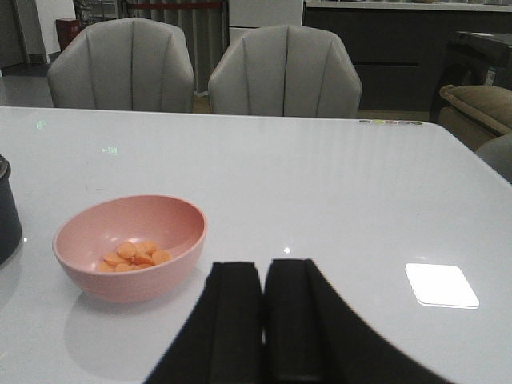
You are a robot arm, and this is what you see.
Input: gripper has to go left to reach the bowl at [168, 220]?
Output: Yes.
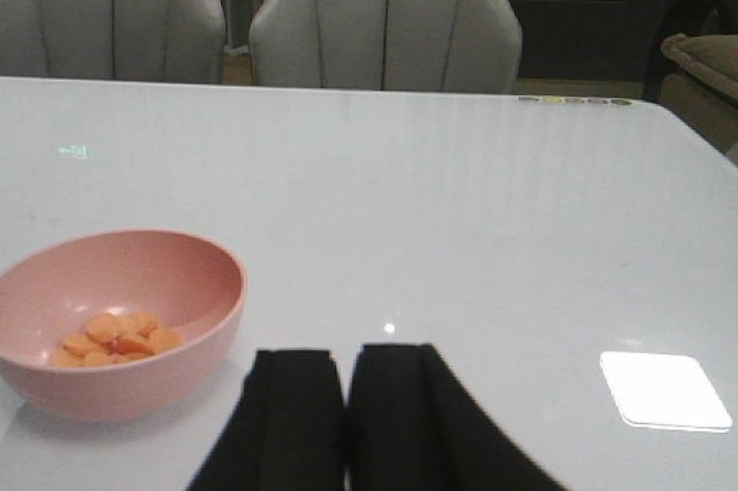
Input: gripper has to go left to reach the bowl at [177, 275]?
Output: Yes.
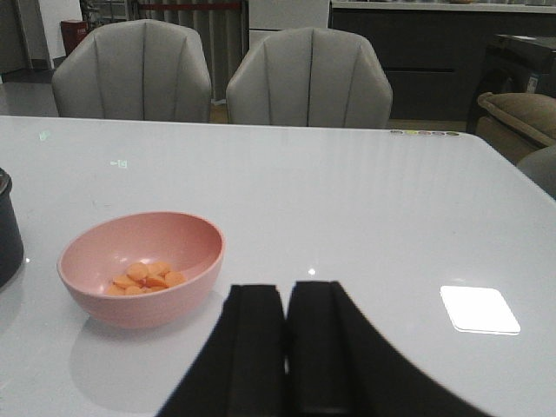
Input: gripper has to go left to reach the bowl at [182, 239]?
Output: Yes.
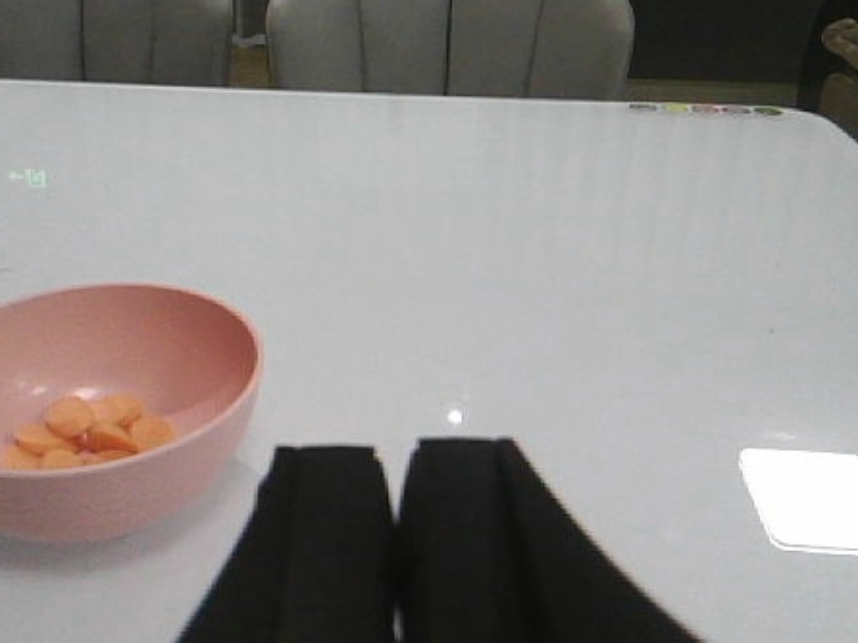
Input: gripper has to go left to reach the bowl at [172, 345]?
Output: Yes.
